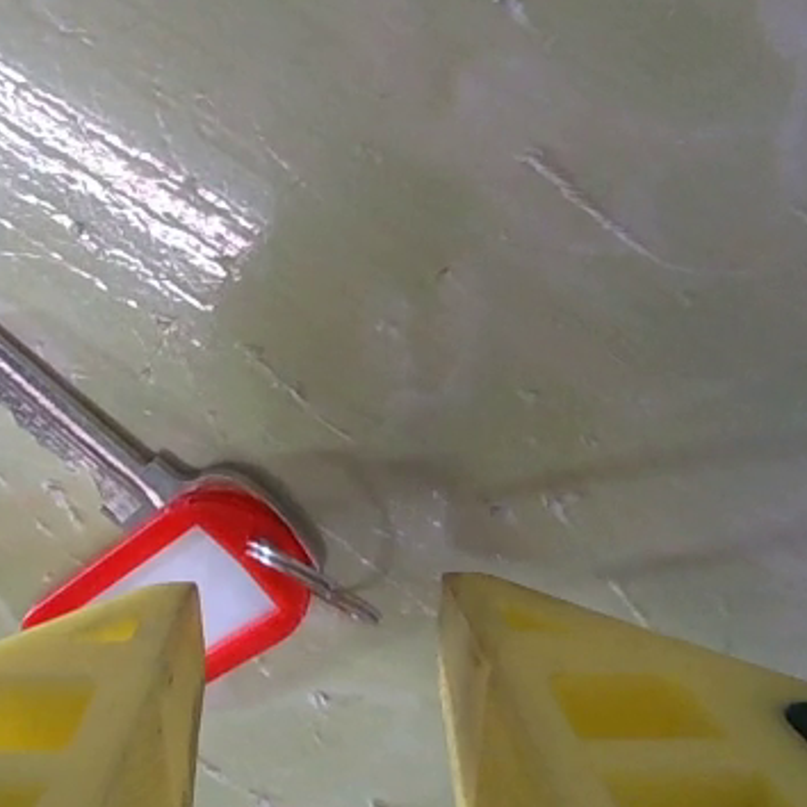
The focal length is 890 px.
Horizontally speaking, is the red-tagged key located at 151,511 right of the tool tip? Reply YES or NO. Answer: NO
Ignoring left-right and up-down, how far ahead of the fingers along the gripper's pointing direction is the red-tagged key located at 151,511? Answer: 1.9 cm along the approach axis.
